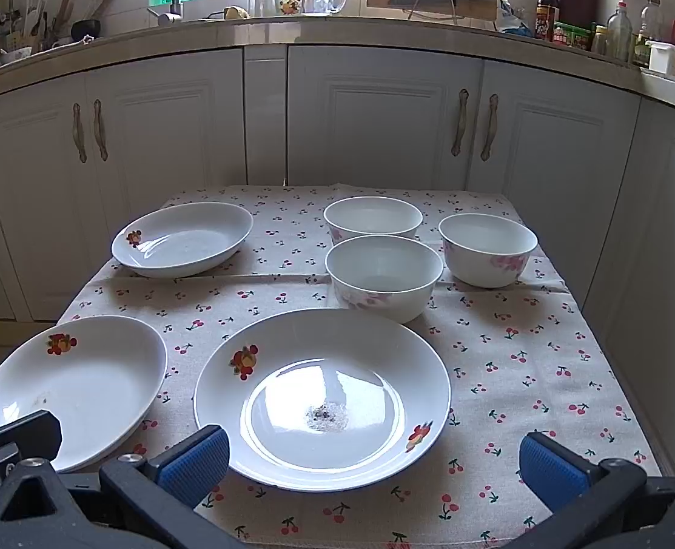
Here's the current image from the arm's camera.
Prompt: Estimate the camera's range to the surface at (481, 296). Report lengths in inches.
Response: 18.0in

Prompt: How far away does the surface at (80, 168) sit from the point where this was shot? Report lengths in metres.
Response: 0.935m

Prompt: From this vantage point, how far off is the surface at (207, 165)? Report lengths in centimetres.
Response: 93.7cm

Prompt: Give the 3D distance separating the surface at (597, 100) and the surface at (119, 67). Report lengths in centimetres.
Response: 101.4cm

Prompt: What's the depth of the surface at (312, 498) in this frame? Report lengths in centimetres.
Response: 26.0cm

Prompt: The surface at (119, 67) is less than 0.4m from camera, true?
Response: no

